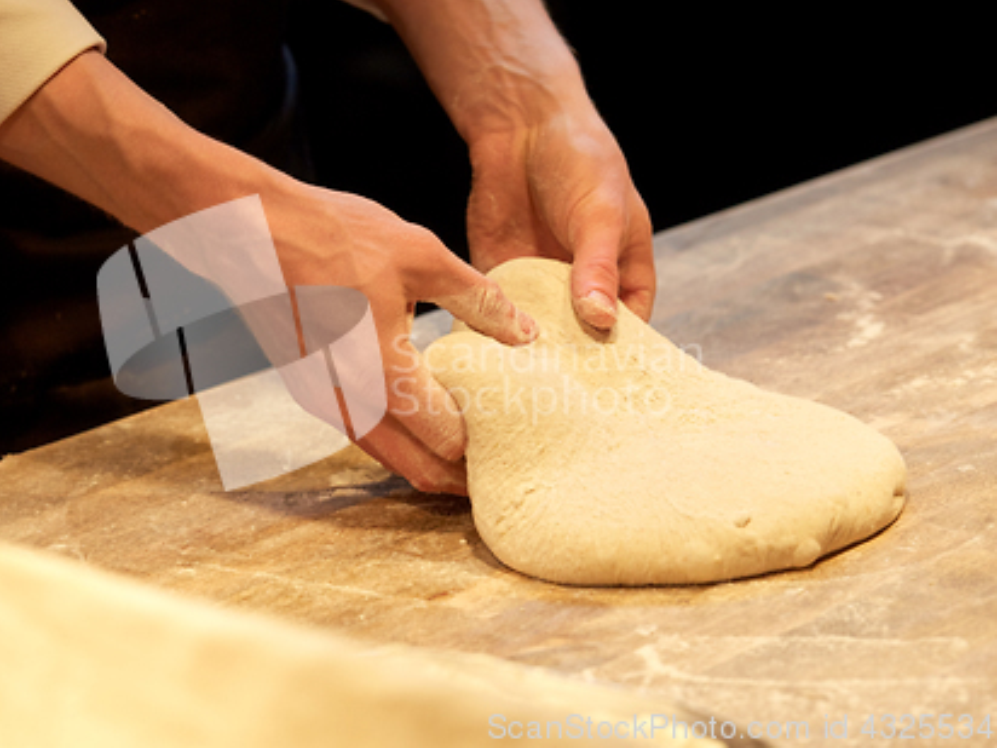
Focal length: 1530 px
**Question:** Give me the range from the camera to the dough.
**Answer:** ~862 mm

